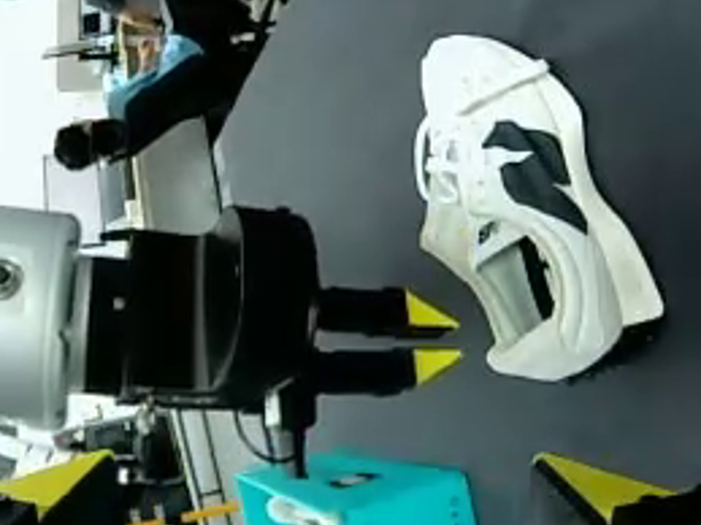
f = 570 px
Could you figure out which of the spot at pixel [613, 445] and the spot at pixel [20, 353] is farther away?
The more distant is the spot at pixel [613, 445].
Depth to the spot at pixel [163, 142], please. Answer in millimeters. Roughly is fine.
3702 millimeters, roughly.
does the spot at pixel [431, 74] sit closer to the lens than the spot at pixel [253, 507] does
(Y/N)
Y
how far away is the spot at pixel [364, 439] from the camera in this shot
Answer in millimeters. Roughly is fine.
778 millimeters, roughly.
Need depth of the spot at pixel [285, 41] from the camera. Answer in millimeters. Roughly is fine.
Somewhere near 836 millimeters.
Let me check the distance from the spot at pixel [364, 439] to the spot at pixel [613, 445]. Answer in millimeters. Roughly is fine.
About 438 millimeters.
